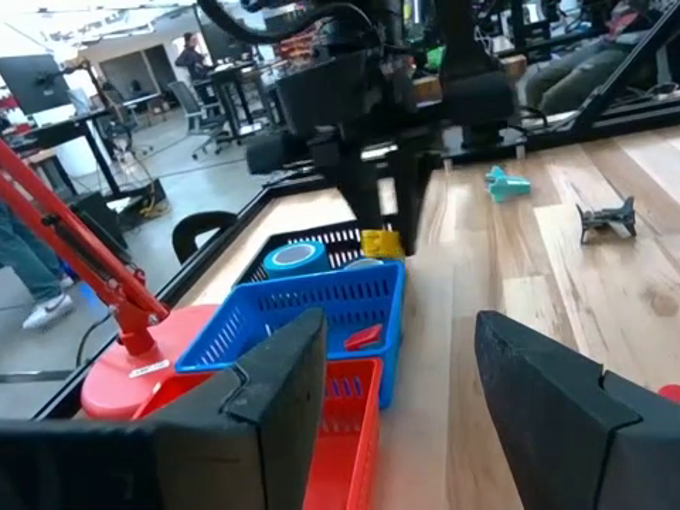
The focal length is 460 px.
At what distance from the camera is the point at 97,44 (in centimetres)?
444.4

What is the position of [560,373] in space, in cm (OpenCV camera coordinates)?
(3.5, 1.9, 7.1)

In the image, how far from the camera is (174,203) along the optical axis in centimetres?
448.7

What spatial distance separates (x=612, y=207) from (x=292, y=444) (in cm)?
50.4

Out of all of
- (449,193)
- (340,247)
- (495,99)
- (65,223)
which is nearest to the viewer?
(495,99)

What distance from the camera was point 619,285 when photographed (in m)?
0.361

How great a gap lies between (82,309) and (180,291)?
2771mm

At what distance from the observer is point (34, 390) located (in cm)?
223.0

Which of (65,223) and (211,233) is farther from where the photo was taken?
(211,233)

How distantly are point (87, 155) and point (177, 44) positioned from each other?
1471mm

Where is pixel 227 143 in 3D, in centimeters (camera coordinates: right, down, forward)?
(-142.8, -141.4, 592.9)

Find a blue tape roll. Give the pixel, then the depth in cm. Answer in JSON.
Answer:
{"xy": [292, 255], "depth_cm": 45.6}

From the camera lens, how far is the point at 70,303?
309.7cm

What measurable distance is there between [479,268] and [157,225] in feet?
12.729

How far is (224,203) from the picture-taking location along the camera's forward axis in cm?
401.5

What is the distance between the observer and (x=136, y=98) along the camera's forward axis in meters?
4.718

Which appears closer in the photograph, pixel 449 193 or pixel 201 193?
pixel 449 193

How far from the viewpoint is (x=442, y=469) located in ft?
0.880
